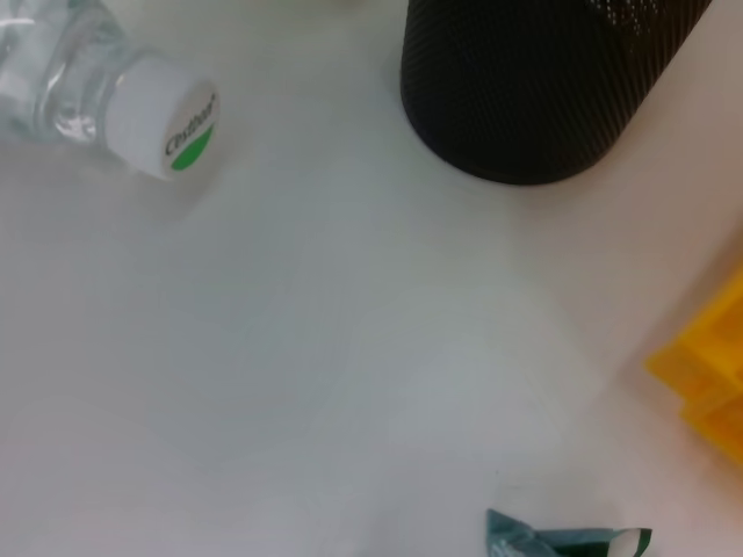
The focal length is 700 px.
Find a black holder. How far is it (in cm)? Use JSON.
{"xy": [523, 89], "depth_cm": 19.1}
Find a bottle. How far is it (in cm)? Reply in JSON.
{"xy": [81, 84], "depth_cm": 19.3}
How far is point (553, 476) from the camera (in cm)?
20.0
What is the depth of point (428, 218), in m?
0.226
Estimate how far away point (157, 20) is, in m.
0.249
